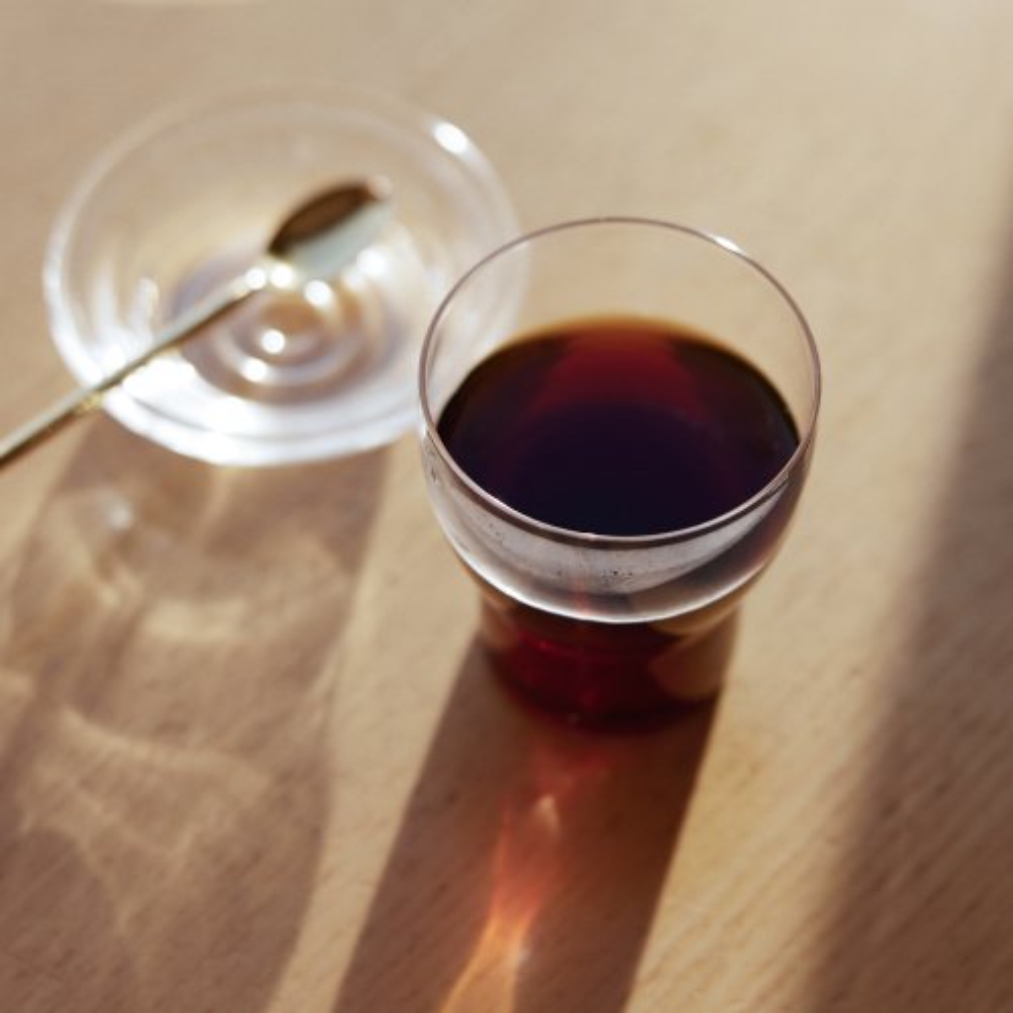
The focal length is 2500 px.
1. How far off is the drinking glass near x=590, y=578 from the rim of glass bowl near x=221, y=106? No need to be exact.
0.22 meters
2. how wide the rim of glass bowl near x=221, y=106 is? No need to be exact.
0.12 meters
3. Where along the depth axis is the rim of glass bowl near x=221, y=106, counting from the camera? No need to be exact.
0.68 meters
